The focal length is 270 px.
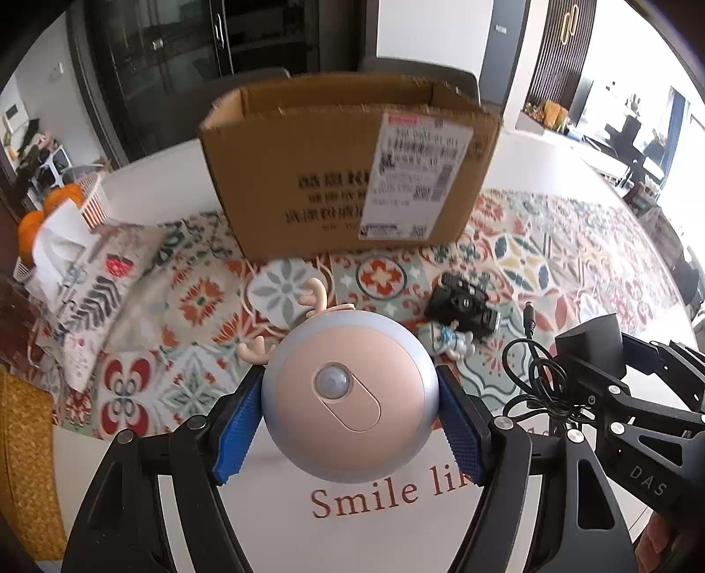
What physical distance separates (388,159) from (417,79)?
0.165m

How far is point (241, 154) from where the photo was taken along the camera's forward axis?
16.4 cm

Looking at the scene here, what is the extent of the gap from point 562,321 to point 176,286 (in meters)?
0.443

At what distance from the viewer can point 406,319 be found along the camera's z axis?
24.4 centimetres

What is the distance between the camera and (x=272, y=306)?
0.817 feet

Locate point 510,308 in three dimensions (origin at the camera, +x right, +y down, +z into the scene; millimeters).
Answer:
(170, 9, 251)

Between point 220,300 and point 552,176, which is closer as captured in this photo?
point 220,300

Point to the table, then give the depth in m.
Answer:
[132,184], 0.387 m

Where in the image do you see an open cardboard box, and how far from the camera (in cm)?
(348,163), 18.6 cm

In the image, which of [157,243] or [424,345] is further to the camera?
[157,243]

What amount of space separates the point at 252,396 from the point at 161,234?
0.290 metres

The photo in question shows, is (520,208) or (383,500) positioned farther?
(520,208)

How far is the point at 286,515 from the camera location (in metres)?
0.157

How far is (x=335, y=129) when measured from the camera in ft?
0.523

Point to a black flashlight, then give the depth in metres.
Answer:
[462, 306], 0.217 metres

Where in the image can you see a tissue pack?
(57, 247)

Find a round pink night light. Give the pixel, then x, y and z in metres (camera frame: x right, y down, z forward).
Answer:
(350,396), at (0.000, 0.033, 0.087)

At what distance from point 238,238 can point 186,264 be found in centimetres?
9.5

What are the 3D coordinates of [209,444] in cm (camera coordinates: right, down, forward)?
(-4.3, 4.4, 6.6)

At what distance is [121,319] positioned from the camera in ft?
0.773

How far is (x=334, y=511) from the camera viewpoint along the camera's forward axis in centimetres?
16.0

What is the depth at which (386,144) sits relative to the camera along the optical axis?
0.573 ft
